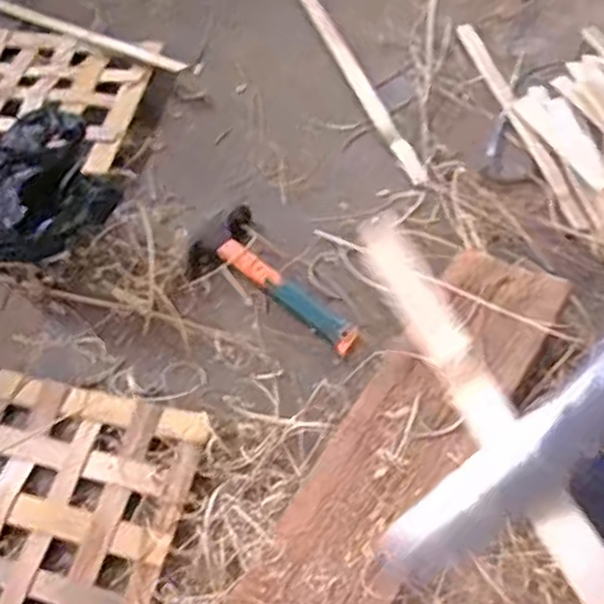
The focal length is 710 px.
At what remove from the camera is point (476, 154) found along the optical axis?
32.70 inches

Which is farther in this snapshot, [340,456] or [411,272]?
[411,272]

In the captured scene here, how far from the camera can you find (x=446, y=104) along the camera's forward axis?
877 millimetres

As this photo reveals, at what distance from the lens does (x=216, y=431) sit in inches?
25.83

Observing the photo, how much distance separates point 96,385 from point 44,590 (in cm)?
19.5

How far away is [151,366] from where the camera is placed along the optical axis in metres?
0.689

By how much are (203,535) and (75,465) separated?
0.464 ft

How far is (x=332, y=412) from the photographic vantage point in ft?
2.162

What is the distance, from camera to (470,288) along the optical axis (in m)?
0.682

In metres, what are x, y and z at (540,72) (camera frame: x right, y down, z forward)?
(0.291, -0.277, 0.902)

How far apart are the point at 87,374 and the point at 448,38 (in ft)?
2.041

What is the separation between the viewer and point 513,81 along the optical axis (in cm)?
89.2

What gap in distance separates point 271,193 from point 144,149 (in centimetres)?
16.9

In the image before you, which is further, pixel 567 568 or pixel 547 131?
pixel 547 131

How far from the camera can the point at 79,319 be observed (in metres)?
0.726

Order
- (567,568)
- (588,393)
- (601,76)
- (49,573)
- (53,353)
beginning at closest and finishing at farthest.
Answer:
(567,568)
(588,393)
(49,573)
(53,353)
(601,76)

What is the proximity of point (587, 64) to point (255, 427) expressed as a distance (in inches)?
24.07

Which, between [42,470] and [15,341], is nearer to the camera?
[42,470]

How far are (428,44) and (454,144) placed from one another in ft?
0.564

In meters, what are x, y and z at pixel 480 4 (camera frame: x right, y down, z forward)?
(0.239, -0.396, 1.001)

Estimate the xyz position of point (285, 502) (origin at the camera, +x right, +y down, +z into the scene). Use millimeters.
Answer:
(-15, 173, 596)

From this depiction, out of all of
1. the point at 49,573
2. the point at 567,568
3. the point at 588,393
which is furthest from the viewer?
the point at 49,573

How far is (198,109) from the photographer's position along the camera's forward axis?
886 millimetres
